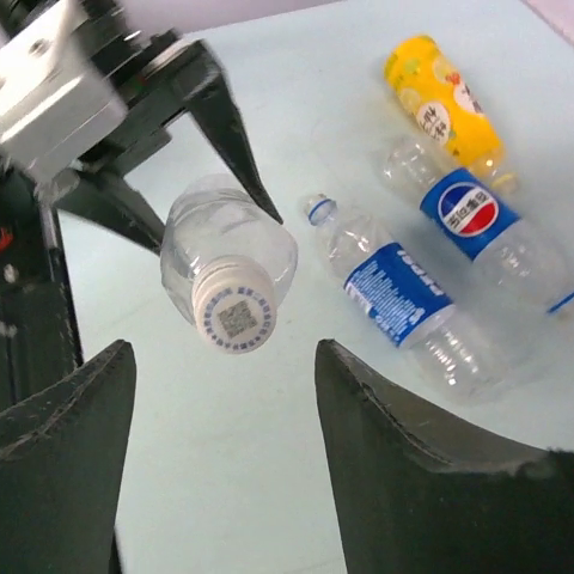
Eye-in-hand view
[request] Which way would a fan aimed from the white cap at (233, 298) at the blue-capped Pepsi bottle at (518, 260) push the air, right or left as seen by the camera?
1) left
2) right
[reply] 2)
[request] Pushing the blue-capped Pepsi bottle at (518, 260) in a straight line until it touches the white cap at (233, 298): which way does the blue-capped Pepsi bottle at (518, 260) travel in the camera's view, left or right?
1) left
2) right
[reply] 1)
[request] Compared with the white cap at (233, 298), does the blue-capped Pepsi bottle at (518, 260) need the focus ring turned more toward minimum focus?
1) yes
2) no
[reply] 2)
